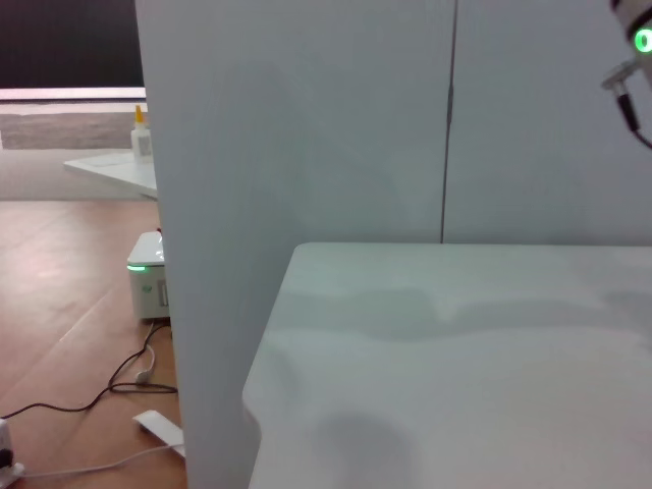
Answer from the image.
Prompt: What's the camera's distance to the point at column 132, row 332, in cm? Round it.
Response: approximately 219 cm

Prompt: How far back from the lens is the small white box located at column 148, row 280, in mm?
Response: approximately 2264 mm

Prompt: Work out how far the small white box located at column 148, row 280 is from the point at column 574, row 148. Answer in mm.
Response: approximately 1804 mm

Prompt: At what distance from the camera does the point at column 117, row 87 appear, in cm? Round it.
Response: approximately 382 cm

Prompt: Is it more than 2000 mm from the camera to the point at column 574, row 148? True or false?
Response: false

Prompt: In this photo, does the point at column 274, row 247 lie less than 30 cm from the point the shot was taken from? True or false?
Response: false

